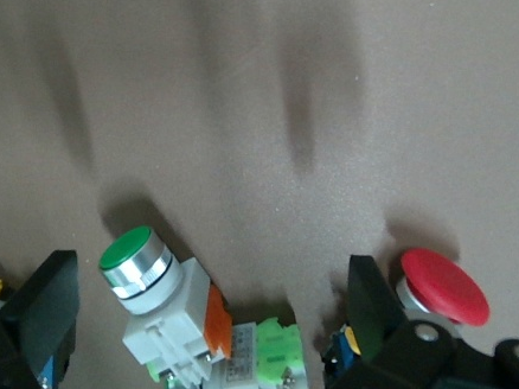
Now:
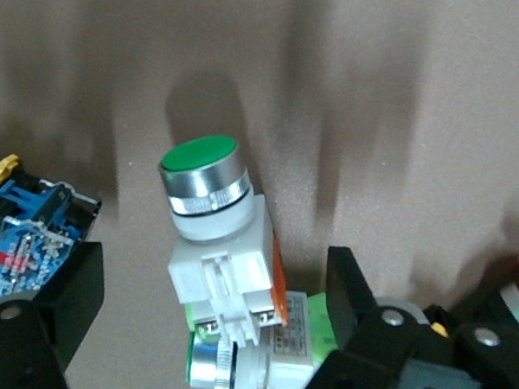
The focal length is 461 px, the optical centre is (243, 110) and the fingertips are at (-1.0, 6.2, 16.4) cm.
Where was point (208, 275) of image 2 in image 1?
[153, 339]
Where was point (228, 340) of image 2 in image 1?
[187, 382]
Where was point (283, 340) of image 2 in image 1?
[234, 369]
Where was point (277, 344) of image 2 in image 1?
[230, 373]
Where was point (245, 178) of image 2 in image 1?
[166, 253]
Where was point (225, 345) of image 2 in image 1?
[187, 385]
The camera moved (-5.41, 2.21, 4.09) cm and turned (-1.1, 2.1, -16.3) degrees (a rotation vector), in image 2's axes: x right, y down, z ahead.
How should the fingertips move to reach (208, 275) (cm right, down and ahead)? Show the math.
Same point in image 1: (153, 339)
Lens distortion: small
Without the rotation = (153, 339) rotated by (1.1, -2.1, 16.3) degrees = (77, 294)
Parallax in x = 77 - 208 = -131 px
Pixels from centre = 77 - 243 = -166 px
Depth = (focal length * move right - pixels from centre * move ahead) / parallax = (461 * (-5.41) - (-166) * 4.09) / (-131) = (-2494.01 - (-678.94)) / (-131) = -1815.07 / (-131) = 13.9 cm
Right of the camera = (x - centre x) * depth / focal length = (208 - 243) * 13.9 / 461 = -1.1 cm
Down from the camera = (y - centre y) * depth / focal length = (275 - 110) * 13.9 / 461 = 5.0 cm
Offset = (right, down, depth) - fingertips = (-1.1, 5.0, 13.9) - (-1.0, 6.2, 16.4) = (-0.1, -1.2, -2.5) cm
Between the fingers? maybe
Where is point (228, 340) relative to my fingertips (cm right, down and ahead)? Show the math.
Same point in image 1: (187, 382)
Lens distortion: small
Without the rotation = (187, 382) rotated by (1.1, -2.1, 16.3) degrees = (98, 344)
Parallax in x = 98 - 228 = -130 px
Pixels from centre = 98 - 243 = -145 px
Depth = (focal length * move right - pixels from centre * move ahead) / parallax = (461 * (-5.41) - (-145) * 4.09) / (-130) = (-2494.01 - (-593.05)) / (-130) = -1900.96 / (-130) = 14.6 cm
Right of the camera = (x - centre x) * depth / focal length = (228 - 243) * 14.6 / 461 = -0.5 cm
Down from the camera = (y - centre y) * depth / focal length = (340 - 110) * 14.6 / 461 = 7.3 cm
Offset = (right, down, depth) - fingertips = (-0.5, 7.3, 14.6) - (-1.0, 6.2, 16.4) = (0.5, 1.1, -1.8) cm
Between the fingers? yes
